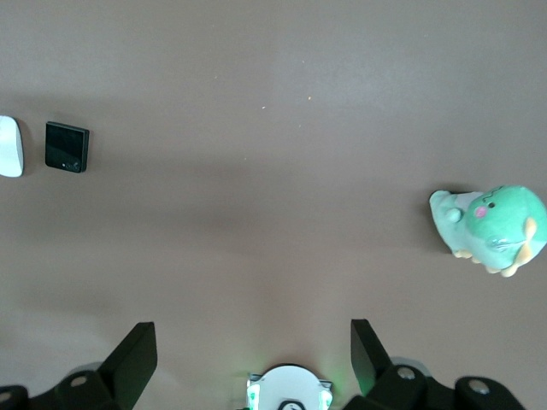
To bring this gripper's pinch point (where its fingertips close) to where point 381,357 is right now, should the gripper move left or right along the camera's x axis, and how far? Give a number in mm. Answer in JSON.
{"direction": "right", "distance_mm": 48}

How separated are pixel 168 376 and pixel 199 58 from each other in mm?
688

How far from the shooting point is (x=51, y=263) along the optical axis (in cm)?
69.4

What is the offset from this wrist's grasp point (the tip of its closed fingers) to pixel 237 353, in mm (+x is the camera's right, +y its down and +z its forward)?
(-75, 268, 572)

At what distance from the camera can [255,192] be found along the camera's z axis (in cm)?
63.6

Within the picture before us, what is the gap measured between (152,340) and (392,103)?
564 mm

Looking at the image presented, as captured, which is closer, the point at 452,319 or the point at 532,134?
the point at 532,134

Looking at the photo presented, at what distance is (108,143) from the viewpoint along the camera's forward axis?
621mm

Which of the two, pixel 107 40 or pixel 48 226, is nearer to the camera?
pixel 107 40

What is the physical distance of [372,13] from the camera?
54.6 cm

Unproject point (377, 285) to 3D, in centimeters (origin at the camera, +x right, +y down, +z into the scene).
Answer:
(20.9, 16.3, 67.8)

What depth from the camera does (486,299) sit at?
26.65 inches

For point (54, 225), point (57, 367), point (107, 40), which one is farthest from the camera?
point (57, 367)

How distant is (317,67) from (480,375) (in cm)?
74.1

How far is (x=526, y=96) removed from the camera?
0.570 m

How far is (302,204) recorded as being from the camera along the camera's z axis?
2.096 feet

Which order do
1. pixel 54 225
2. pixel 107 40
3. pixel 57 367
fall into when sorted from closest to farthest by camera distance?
pixel 107 40 → pixel 54 225 → pixel 57 367

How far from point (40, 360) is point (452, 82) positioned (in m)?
1.049

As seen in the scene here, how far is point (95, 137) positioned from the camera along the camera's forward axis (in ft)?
2.030

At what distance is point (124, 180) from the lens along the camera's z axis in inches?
25.16

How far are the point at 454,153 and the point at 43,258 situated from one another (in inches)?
33.40

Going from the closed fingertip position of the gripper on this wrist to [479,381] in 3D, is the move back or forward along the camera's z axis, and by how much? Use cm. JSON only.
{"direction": "back", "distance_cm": 6.7}

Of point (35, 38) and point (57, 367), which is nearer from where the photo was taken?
point (35, 38)

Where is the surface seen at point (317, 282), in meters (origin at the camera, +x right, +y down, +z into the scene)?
(0.086, 0.156, 0.681)

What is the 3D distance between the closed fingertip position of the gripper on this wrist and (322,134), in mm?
487

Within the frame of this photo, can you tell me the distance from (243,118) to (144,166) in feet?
0.698

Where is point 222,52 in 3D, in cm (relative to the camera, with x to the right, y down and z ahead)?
(-9.2, -26.7, 57.2)
